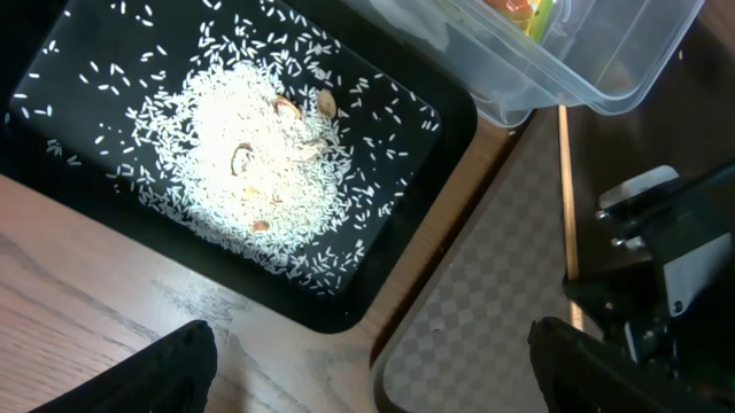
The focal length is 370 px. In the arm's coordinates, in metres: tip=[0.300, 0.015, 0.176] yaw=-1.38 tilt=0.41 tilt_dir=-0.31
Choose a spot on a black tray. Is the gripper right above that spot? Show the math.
Black tray: at (64, 182)
Going straight down, the gripper lands at: (317, 227)
Gap right in the image ≈ -0.161 m
Gap up in the image ≈ 0.032 m
Image right, in the arm's axes = (cos(yaw), sin(yaw)) = (cos(-1.38), sin(-1.38)) = (0.190, -0.982)
Image up, in the arm's axes = (-sin(yaw), cos(yaw)) = (0.982, 0.190)
Move = gap right × image right + gap up × image up = -0.161 × (0.190, -0.982) + 0.032 × (0.982, 0.190) = (0.001, 0.164) m
Goal = tip + move = (0.300, 0.015) + (0.001, 0.164) = (0.301, 0.179) m
Distance to move = √(0.001² + 0.164²) = 0.164 m
Lined up (within 0.02 m)? 0.164 ≥ 0.02, so no
